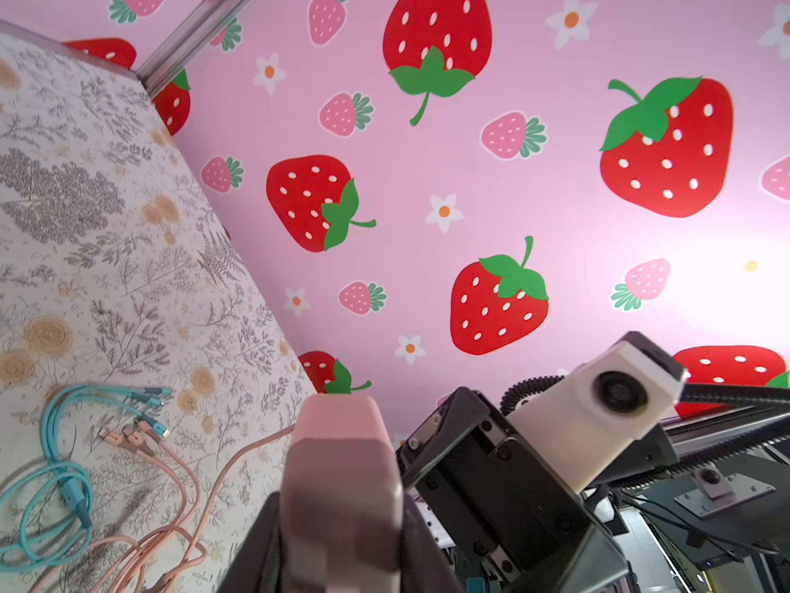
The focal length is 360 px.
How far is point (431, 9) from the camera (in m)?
0.545
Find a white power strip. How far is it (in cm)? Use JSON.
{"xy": [439, 534], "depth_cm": 7.3}
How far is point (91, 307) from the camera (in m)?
0.379
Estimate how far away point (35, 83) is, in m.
0.432
